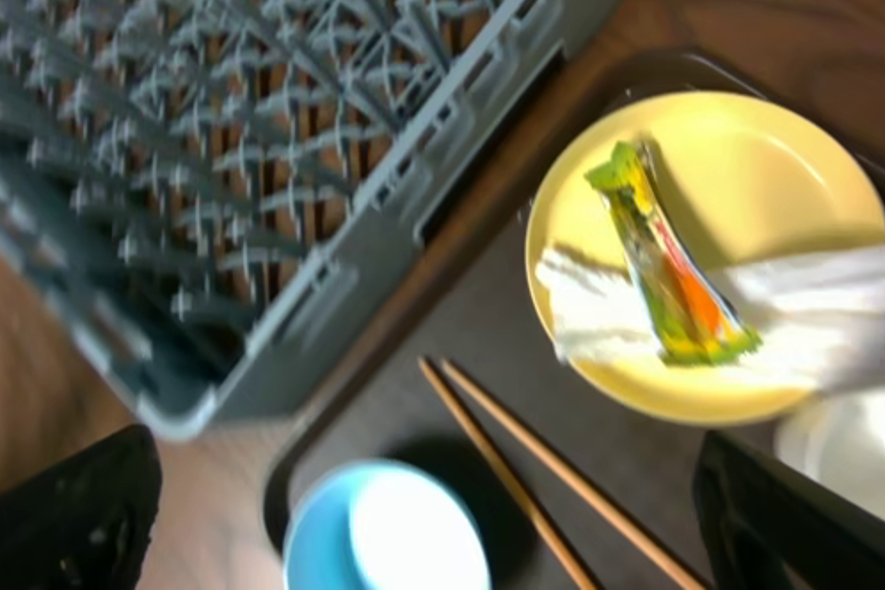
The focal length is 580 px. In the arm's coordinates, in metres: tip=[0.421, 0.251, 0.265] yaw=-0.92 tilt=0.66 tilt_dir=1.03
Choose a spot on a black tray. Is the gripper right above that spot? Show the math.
Black tray: pixel (382, 418)
Where the gripper would land: (545, 401)
Gap right in the picture ≈ -0.104 m
Gap up in the picture ≈ -0.013 m
Picture right, in the arm's axes = (cos(yaw), sin(yaw)) = (cos(-0.92), sin(-0.92)) = (0.606, -0.796)
Picture up, in the arm's axes = (-sin(yaw), cos(yaw)) = (0.796, 0.606)
Move = gap right * picture right + gap up * picture up = -0.104 * (0.606, -0.796) + (-0.013) * (0.796, 0.606) = (-0.073, 0.075) m
Goal = tip + move = (0.421, 0.251) + (-0.073, 0.075) = (0.348, 0.326) m
Distance to move = sqrt((-0.073)^2 + 0.075^2) = 0.105 m
Lined up (within 0.02 m)? 0.105 >= 0.02, so no
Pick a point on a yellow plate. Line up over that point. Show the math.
Yellow plate: pixel (766, 191)
Where the gripper would land: (545, 401)
Gap right in the picture ≈ 0.129 m
Gap up in the picture ≈ 0.119 m
Picture right, in the arm's axes = (cos(yaw), sin(yaw)) = (cos(-0.92), sin(-0.92)) = (0.606, -0.796)
Picture up, in the arm's axes = (-sin(yaw), cos(yaw)) = (0.796, 0.606)
Move = gap right * picture right + gap up * picture up = 0.129 * (0.606, -0.796) + 0.119 * (0.796, 0.606) = (0.173, -0.031) m
Goal = tip + move = (0.421, 0.251) + (0.173, -0.031) = (0.594, 0.220) m
Distance to move = sqrt(0.173^2 + (-0.031)^2) = 0.176 m
Lined up before the move (within 0.02 m)? 0.176 >= 0.02, so no
